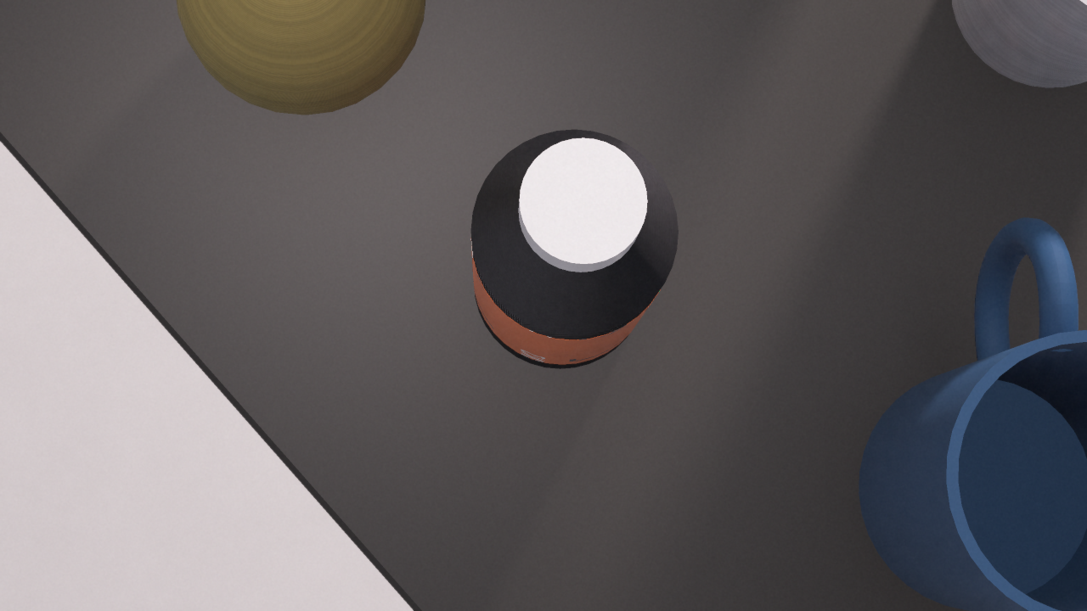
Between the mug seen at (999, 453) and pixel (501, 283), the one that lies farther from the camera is the mug seen at (999, 453).
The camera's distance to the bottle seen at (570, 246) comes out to 0.417 m.
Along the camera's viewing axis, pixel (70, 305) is 1.435 m out.
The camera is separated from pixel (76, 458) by 1.419 m.
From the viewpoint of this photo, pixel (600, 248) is 0.417 m away.
